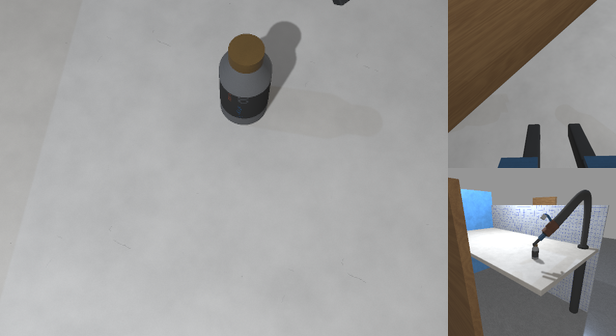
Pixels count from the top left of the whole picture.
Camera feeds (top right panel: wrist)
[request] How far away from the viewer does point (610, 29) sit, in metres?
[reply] 0.36 m, roughly.
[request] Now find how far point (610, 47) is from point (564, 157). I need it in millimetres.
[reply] I get 232 mm.
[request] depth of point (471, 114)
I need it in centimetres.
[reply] The camera is 31 cm from point (471, 114).
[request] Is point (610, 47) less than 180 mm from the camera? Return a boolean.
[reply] False
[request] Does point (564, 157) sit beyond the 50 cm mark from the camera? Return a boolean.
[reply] False
